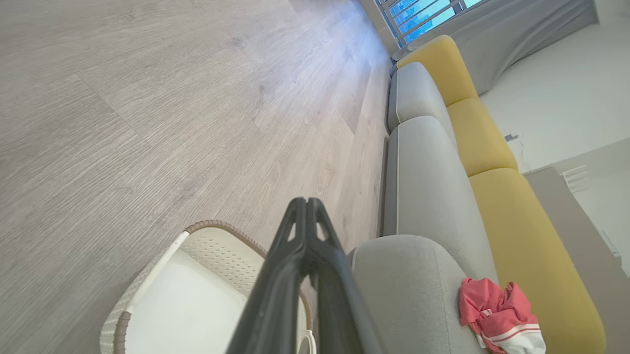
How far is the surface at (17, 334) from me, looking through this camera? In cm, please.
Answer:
30.8 cm.
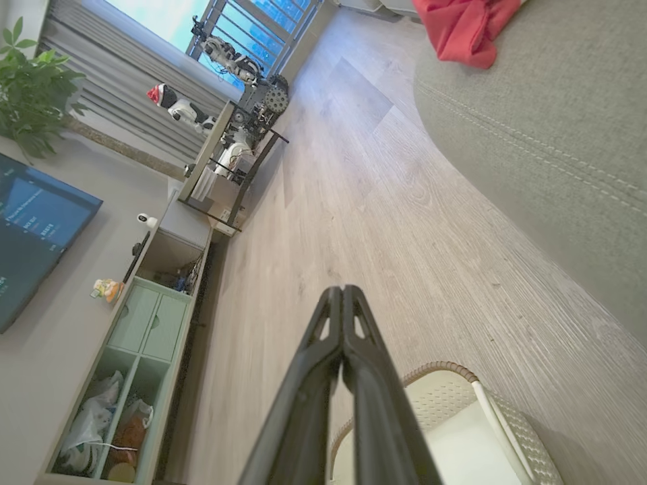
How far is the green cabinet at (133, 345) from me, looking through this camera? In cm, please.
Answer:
158.5 cm.
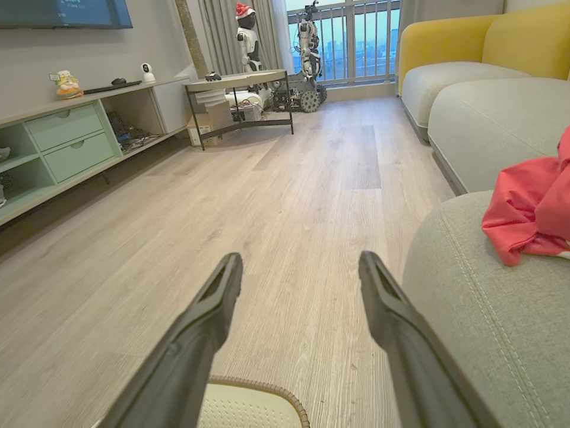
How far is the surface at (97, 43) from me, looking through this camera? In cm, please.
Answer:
210.1 cm.
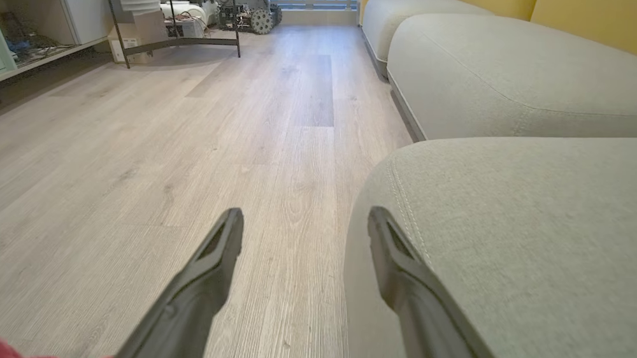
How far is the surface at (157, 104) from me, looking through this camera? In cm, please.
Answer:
146.5 cm.
